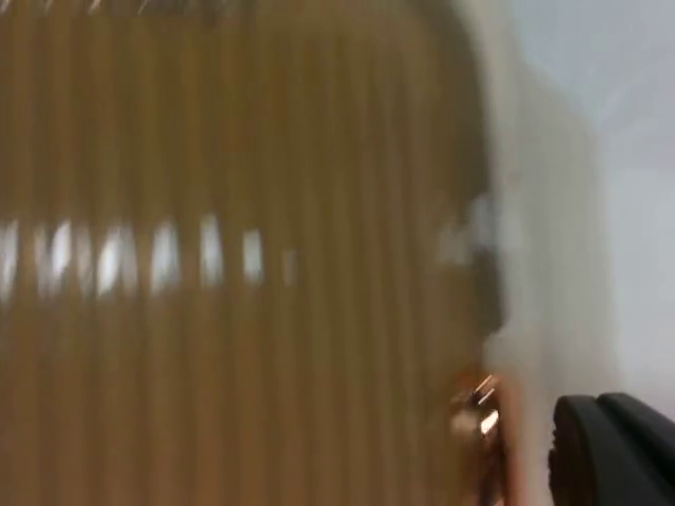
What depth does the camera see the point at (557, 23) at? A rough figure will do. 0.30 m
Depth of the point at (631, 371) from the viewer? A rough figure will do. 0.27 m
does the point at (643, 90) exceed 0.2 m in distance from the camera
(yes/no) Yes
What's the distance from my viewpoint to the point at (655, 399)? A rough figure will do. 0.27 m
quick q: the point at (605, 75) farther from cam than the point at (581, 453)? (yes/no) Yes
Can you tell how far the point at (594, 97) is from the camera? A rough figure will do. 0.29 m
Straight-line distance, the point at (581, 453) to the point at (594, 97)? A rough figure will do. 0.21 m
